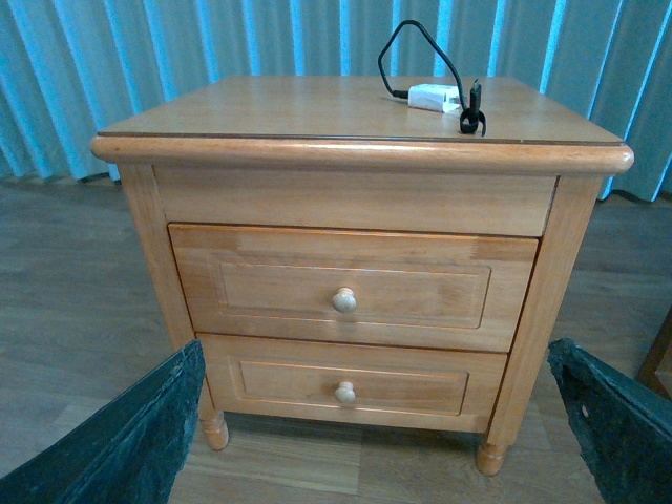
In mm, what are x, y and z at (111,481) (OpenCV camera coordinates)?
(-37, 37, 68)

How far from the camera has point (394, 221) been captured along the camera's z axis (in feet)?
1.338

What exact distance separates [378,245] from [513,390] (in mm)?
262

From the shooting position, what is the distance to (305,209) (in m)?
0.411

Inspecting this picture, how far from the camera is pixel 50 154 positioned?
5.726 ft

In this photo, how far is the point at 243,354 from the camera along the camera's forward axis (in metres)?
0.526

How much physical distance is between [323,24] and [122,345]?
1.121m

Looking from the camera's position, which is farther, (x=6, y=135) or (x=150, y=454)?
(x=6, y=135)

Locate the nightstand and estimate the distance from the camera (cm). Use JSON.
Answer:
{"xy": [357, 158], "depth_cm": 36.5}

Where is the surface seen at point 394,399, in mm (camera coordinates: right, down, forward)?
(75, 185, 541)

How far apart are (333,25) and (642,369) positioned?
4.093 feet

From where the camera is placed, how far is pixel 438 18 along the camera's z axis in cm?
129.4

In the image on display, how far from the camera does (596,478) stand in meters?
0.084

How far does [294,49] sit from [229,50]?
23.1cm

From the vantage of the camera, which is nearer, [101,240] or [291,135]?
[291,135]

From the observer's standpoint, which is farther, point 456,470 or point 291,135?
point 456,470

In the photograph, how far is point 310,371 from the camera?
1.736ft

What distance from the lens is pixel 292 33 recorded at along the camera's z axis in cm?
136.1
